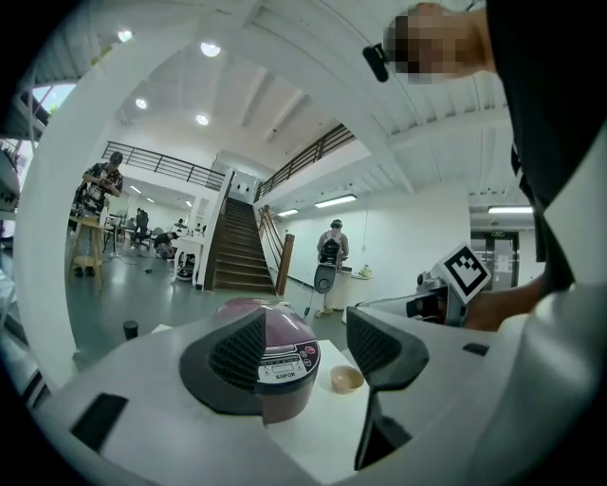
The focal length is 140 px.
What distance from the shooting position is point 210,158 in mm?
5170

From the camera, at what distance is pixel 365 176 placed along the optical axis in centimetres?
247.8

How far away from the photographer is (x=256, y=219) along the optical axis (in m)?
5.222

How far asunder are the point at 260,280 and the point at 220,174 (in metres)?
5.190

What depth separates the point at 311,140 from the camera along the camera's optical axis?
5547 millimetres

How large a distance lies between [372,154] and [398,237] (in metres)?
1.565

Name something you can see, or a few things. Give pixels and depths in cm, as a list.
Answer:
- rice cooker (274, 356): 22.0 cm

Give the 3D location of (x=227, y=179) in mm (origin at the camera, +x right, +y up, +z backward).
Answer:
(-1463, 1130, -2313)

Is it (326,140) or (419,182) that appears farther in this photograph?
(326,140)

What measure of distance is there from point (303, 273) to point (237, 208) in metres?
3.583

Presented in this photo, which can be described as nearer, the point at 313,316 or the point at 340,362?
the point at 340,362

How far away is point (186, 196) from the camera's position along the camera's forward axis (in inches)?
190.34

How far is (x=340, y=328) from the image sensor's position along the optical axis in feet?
5.760

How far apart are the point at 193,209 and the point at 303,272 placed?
16.264ft

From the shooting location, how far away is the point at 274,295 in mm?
2680

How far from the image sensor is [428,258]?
6.262ft

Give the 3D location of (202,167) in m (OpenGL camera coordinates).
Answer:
(-4.223, 2.992, -4.660)

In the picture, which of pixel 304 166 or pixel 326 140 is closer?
pixel 326 140
